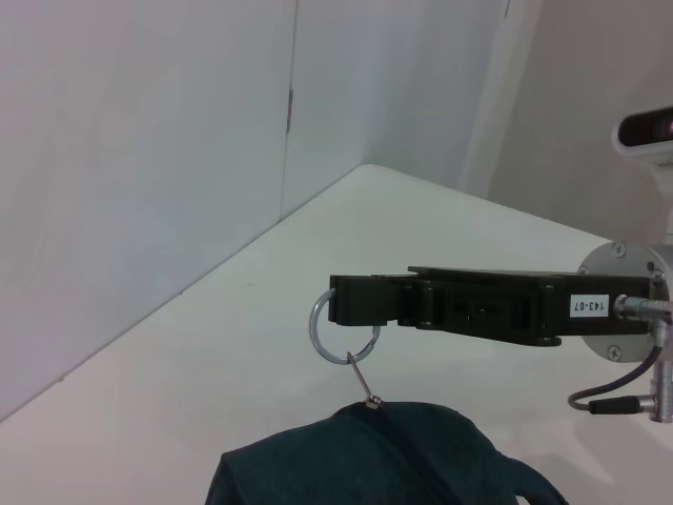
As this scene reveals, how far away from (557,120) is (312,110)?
3.099 feet

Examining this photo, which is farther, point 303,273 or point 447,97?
point 447,97

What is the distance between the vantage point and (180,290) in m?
0.565

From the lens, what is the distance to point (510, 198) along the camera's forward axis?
154.6 centimetres

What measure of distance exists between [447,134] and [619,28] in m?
0.493

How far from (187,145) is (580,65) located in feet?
3.666

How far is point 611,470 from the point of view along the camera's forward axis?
18.46 inches

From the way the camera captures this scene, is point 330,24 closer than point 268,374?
No

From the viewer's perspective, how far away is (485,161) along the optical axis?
1427 mm

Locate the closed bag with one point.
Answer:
[379, 463]

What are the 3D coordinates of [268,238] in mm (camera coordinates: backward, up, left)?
(-656, 18, 63)

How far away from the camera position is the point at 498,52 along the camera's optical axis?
1.180 meters

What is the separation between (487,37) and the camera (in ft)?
3.561

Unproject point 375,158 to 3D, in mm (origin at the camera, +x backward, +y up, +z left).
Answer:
(-861, 131, -62)

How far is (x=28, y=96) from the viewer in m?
0.345

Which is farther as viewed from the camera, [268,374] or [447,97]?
[447,97]

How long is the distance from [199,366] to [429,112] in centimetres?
62.0

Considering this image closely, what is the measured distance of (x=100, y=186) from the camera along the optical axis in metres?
0.422
